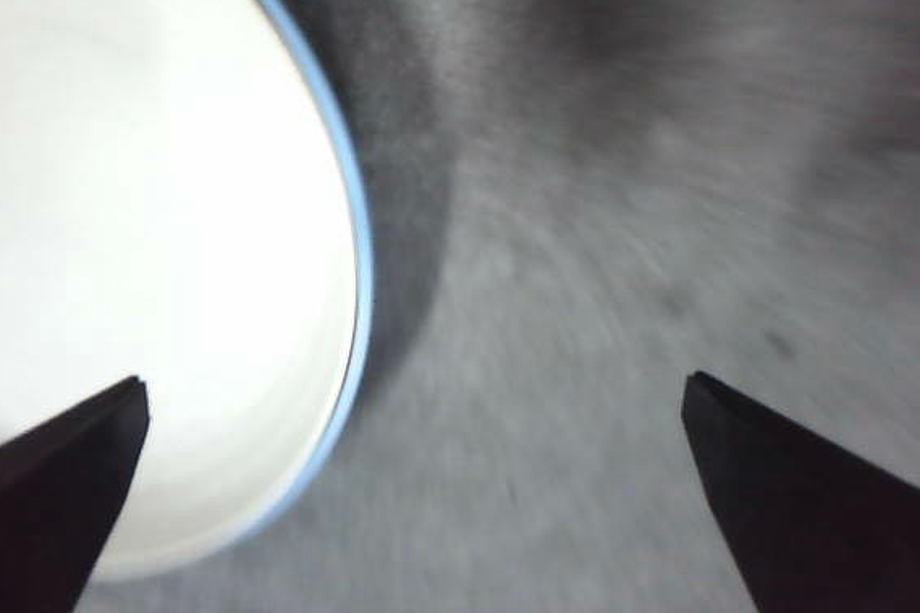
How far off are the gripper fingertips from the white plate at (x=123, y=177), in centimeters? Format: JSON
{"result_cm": 12.0}
